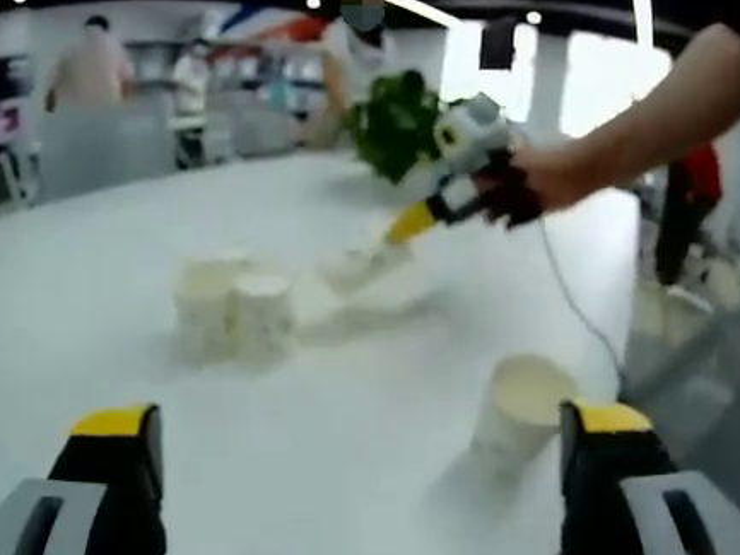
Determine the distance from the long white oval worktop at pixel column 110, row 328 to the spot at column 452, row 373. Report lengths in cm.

Roughly 40 cm.

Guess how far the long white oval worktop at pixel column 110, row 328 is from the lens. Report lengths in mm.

353 mm.

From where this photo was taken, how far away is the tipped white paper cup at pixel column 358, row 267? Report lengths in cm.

The tipped white paper cup at pixel column 358, row 267 sits about 37 cm away.

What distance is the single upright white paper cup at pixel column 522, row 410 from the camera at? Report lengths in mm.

216 mm, roughly.

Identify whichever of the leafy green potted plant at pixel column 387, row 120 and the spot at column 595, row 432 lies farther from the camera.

The leafy green potted plant at pixel column 387, row 120 is the more distant one.

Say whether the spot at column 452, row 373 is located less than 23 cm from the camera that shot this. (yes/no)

no

